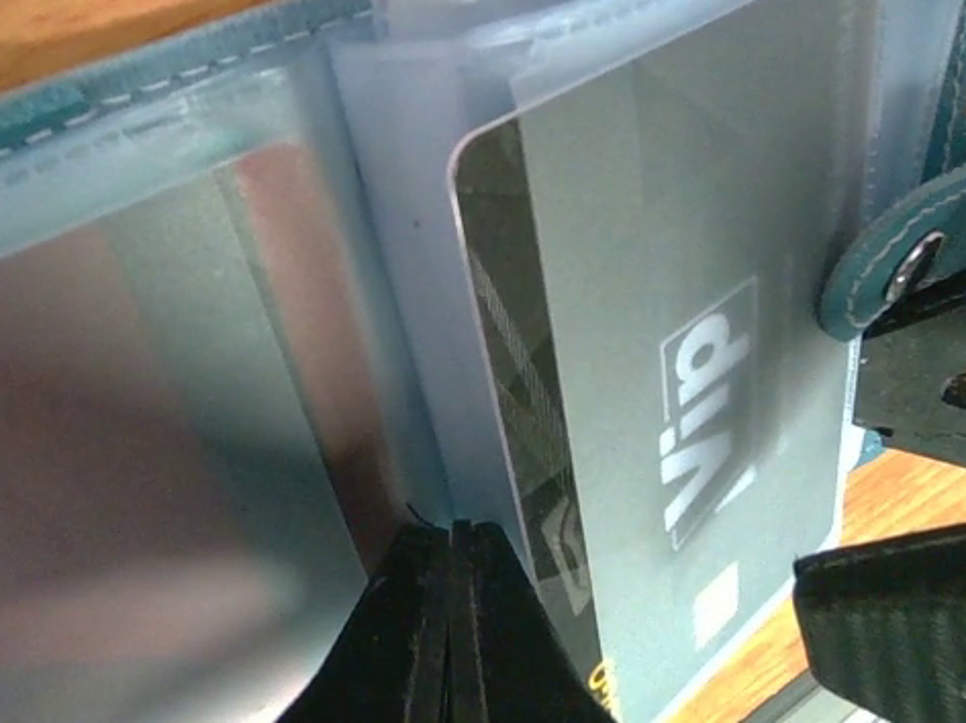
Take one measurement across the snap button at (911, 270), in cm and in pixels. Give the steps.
True size ≈ 1.0 cm
Edges: (887, 303), (940, 233)
Apparent size = √((940 - 887)² + (303 - 233)²) = 88 px
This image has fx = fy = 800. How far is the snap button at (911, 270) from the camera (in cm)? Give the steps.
Distance from the camera = focal length · true size / apparent size = 800 · 1.0 / 88 = 9.1 cm
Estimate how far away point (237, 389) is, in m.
0.072
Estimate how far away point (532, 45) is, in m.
0.058
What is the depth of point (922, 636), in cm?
7.1
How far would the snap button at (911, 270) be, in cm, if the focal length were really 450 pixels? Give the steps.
Distance from the camera = focal length · true size / apparent size = 450 · 1.0 / 88 = 5.1 cm
